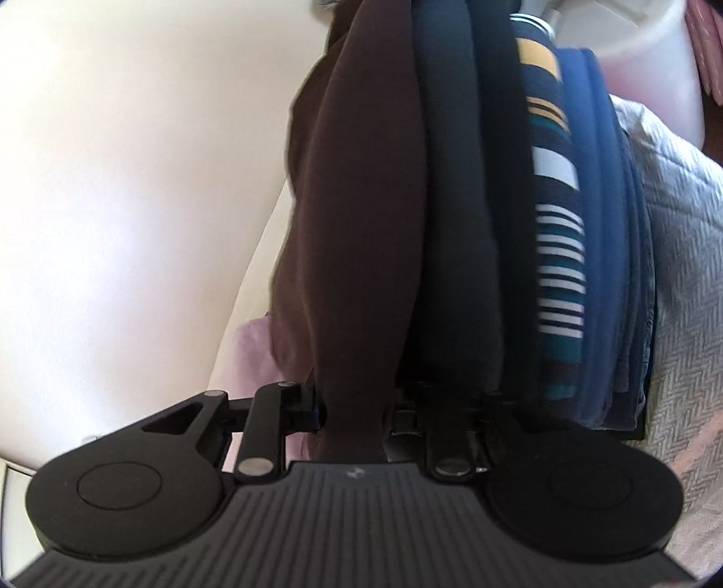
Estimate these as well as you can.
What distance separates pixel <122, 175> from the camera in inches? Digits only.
22.5
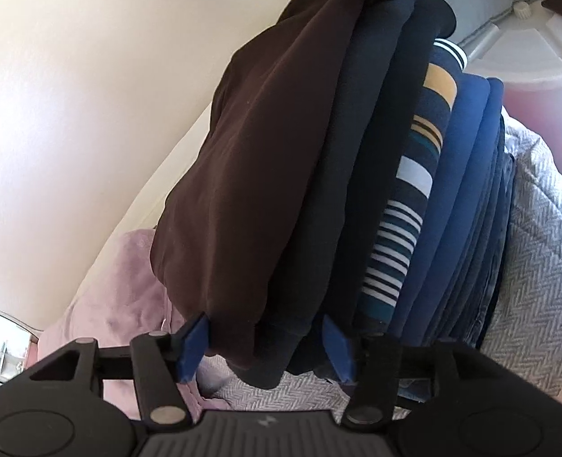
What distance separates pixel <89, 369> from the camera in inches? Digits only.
2.8
